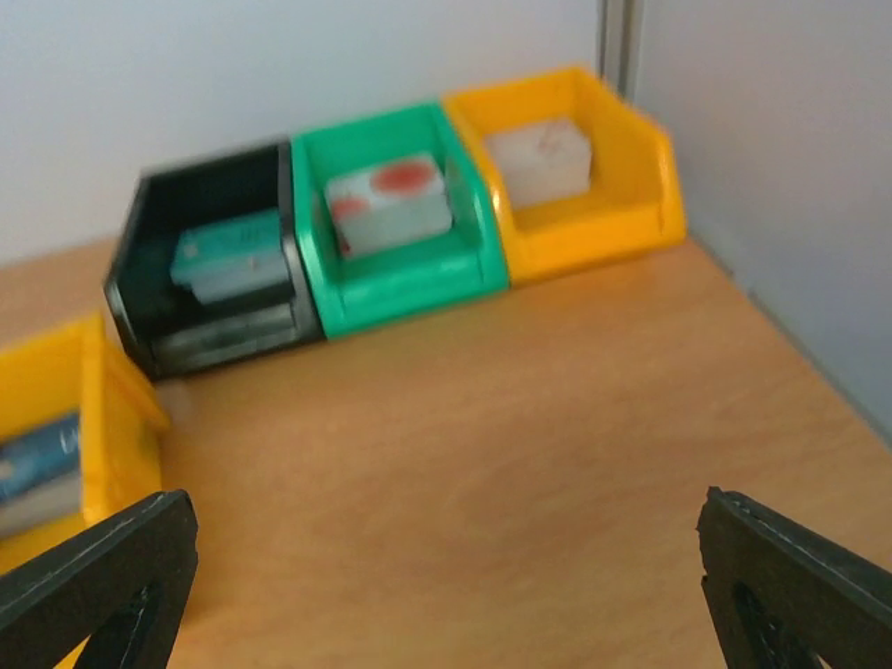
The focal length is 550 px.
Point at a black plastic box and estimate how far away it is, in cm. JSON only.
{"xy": [174, 335], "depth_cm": 33.7}
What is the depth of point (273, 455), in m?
0.318
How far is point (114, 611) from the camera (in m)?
0.074
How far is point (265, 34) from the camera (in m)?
0.438
